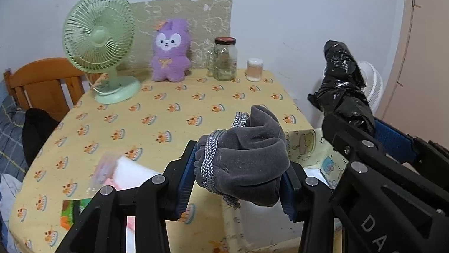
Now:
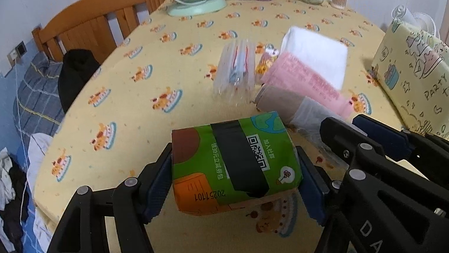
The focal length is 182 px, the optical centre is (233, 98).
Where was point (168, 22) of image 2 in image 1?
[90, 110]
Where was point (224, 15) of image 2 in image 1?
[129, 107]
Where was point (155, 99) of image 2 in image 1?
[64, 186]
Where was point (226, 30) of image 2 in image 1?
[119, 129]
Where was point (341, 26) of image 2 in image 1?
[232, 113]
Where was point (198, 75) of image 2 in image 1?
[86, 173]
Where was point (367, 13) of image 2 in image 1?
[298, 74]
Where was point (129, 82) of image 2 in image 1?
[55, 169]
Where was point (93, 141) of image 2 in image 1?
[37, 204]
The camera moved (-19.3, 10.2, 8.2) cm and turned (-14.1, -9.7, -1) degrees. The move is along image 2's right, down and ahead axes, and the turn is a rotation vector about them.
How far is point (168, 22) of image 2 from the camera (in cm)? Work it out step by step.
Same point in image 1: (90, 110)
Lens distortion: too large to triangulate
Depth ≈ 39.9 cm
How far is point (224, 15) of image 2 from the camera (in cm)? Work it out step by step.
Same point in image 1: (129, 107)
Lens distortion: too large to triangulate
Depth ≈ 40.6 cm
